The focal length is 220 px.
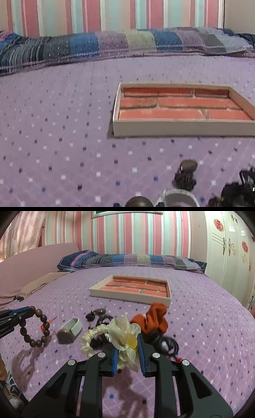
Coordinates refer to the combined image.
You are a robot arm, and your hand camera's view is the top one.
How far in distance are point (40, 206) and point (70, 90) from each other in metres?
0.499

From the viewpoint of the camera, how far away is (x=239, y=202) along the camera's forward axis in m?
0.231

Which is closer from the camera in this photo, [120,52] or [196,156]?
[196,156]

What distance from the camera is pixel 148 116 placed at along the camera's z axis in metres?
0.487

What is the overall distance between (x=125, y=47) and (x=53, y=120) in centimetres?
83.6

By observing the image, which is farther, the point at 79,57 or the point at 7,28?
the point at 7,28

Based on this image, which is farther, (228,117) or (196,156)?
(228,117)

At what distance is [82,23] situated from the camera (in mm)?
1761

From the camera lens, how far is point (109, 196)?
0.854ft

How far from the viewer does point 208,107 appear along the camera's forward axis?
1.742 feet

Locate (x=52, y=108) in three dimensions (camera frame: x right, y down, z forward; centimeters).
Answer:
(-20.8, 0.8, 57.5)

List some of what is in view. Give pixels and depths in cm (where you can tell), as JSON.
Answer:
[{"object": "striped pillow", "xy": [102, 45], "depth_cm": 121.9}, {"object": "clear-banded watch", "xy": [185, 203]}, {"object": "small dark clip", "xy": [186, 173], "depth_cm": 27.4}]

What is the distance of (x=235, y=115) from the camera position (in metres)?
0.488

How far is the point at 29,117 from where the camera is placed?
533 mm

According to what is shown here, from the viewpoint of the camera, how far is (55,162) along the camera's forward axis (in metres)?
0.337

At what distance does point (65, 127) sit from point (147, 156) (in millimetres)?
208

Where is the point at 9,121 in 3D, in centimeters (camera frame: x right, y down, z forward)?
(-31.5, 3.4, 51.6)

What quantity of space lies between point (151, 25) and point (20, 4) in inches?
46.60
